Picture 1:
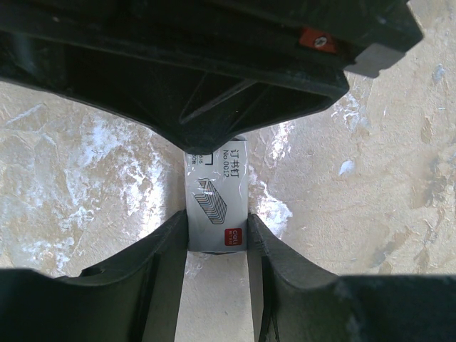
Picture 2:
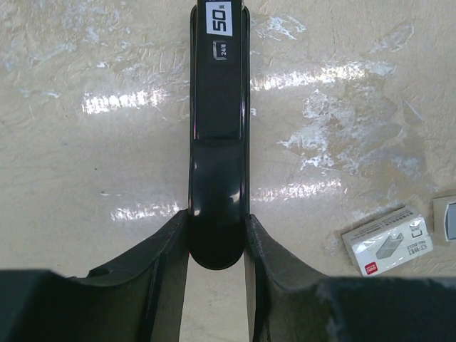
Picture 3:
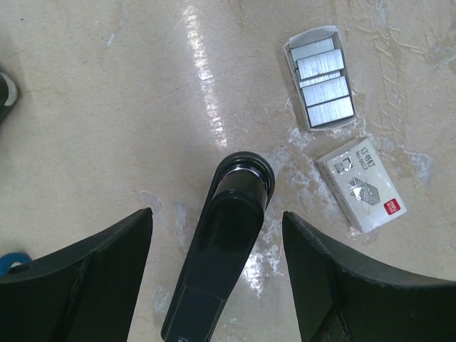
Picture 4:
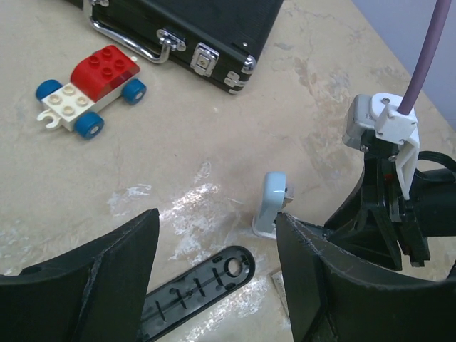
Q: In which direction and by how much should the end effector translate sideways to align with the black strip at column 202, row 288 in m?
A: left by 0.021
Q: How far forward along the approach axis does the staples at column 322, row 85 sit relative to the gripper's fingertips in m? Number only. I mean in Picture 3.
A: 0.072
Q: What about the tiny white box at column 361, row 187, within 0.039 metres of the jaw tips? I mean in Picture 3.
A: No
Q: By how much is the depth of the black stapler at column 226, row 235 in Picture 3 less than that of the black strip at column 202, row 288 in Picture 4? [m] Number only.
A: 0.139
